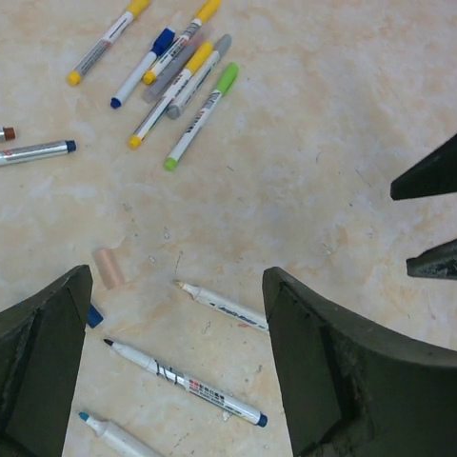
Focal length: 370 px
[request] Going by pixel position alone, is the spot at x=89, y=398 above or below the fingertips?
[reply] In the 2D image, the spot at x=89, y=398 is below the fingertips.
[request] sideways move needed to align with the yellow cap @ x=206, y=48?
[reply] Right: 1 inch.
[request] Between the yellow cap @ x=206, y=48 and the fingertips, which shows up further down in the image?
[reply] The fingertips are further down in the image.
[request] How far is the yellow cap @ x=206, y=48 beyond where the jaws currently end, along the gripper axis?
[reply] About 11 inches.
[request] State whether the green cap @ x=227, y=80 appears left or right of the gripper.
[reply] Right.
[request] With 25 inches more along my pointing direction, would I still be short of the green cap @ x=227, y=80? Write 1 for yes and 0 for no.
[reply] 0
